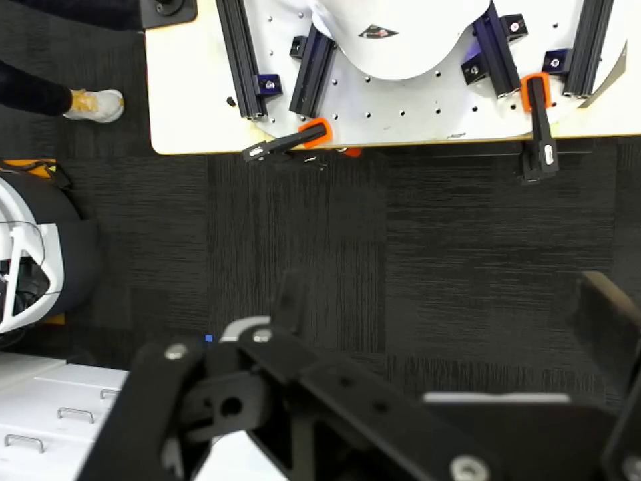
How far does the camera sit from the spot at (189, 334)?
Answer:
Approx. 1.80 m
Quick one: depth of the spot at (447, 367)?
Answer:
Approx. 1.50 m
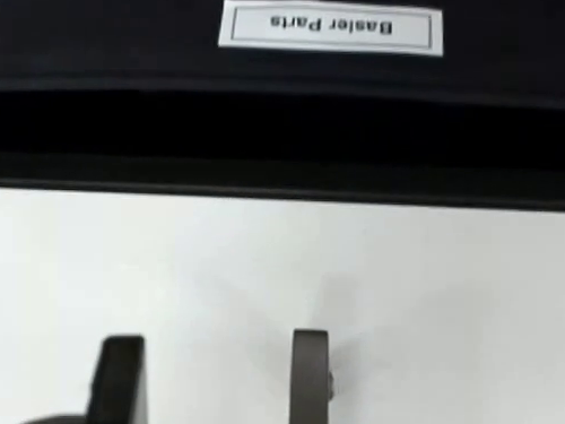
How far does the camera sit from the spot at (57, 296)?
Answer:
Approx. 0.31 m
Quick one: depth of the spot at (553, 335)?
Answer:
Approx. 0.29 m
